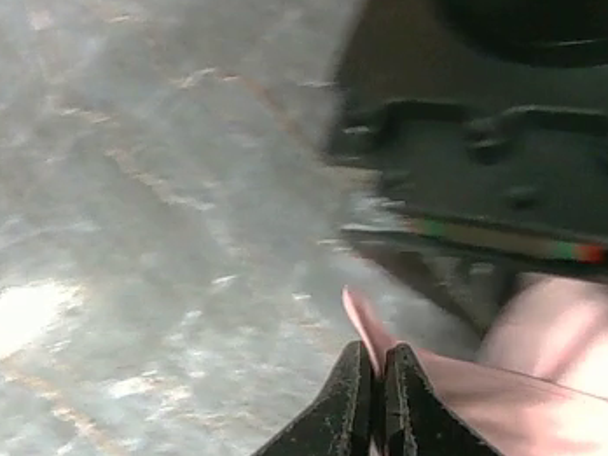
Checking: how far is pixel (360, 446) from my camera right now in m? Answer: 0.091 m.
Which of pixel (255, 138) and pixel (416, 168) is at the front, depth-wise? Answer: Pixel (416, 168).
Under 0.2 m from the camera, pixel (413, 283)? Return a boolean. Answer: True
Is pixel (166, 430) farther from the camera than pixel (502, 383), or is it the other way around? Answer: Pixel (166, 430).
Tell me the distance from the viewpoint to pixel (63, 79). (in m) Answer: 0.189 m.
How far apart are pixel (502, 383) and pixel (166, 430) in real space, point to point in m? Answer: 0.088 m.
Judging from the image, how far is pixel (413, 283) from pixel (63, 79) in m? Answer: 0.110 m.
